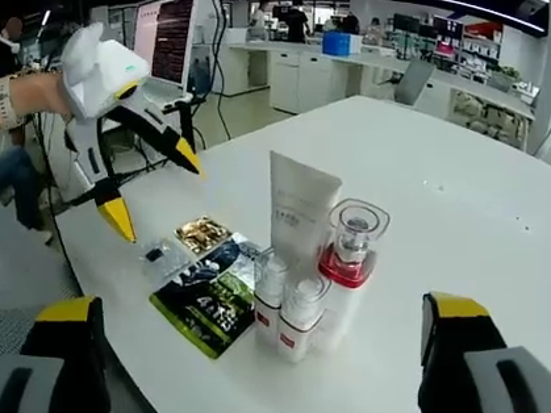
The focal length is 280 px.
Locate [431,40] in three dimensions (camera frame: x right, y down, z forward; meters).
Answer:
(2.650, -2.641, 3.429)

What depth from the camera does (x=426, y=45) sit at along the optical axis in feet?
11.634

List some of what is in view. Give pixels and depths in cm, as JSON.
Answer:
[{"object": "tube", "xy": [303, 209], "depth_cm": 19.5}, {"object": "gold sachet", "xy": [203, 233], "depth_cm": 39.3}, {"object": "red-collared pump bottle", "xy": [349, 255], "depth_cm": 18.2}]

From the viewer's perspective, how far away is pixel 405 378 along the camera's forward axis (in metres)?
0.219

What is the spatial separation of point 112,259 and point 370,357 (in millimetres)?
344

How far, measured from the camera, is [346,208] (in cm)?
18.4

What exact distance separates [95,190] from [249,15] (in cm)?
562.9

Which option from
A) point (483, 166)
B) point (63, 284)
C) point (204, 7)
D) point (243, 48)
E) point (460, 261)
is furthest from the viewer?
point (204, 7)

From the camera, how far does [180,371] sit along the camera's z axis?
0.226m

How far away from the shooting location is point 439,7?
3634 mm

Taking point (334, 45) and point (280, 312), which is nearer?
point (280, 312)

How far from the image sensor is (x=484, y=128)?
290.6cm

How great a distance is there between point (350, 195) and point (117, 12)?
519.7cm

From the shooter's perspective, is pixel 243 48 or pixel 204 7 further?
pixel 204 7

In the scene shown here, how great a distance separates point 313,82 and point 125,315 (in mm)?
2758

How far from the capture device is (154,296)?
29.6 cm

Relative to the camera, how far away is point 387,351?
0.247 meters

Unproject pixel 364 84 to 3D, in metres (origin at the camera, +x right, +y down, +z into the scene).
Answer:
(1.043, -1.365, 2.839)
